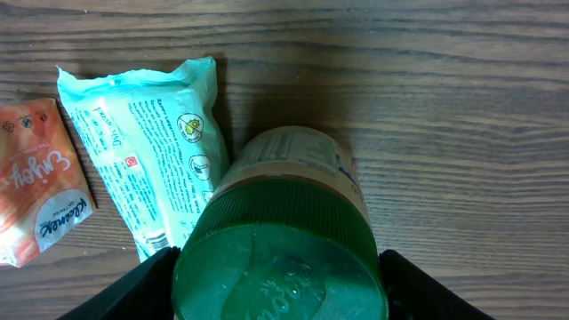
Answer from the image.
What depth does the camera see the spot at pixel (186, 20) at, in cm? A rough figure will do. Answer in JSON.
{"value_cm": 13}
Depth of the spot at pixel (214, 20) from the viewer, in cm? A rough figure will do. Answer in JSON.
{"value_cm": 13}
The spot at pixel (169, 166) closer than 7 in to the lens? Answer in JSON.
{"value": true}
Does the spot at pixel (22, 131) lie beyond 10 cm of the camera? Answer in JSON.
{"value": true}
